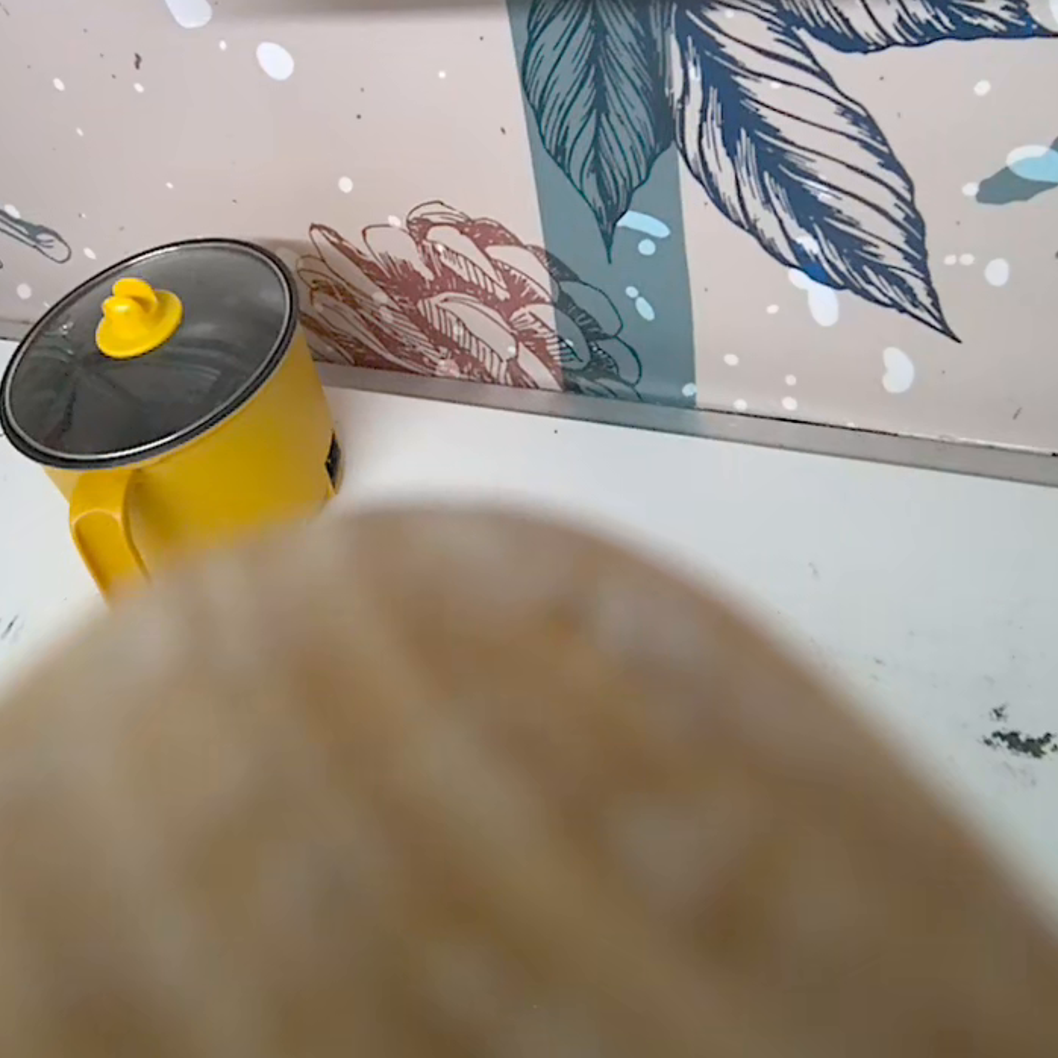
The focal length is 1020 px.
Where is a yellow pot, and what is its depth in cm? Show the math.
Position in the image: (164, 400)
Endpoints: (39, 463), (307, 349)
Size in pixels = sqrt((307 - 39)^2 + (463 - 349)^2) = 291 px
Actual size: about 14.8 cm
Depth = focal length * actual size / size in pixels = 1020 * 14.8 / 291 = 51.9 cm
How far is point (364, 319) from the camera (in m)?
0.71
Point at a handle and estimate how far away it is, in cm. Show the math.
Position in the image: (103, 488)
Endpoints: (98, 470), (114, 595)
Size in pixels = sqrt((114 - 98)^2 + (595 - 470)^2) = 126 px
Actual size: about 6.1 cm
Depth = focal length * actual size / size in pixels = 1020 * 6.1 / 126 = 49.4 cm
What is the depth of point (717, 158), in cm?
53.6
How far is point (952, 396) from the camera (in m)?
0.57
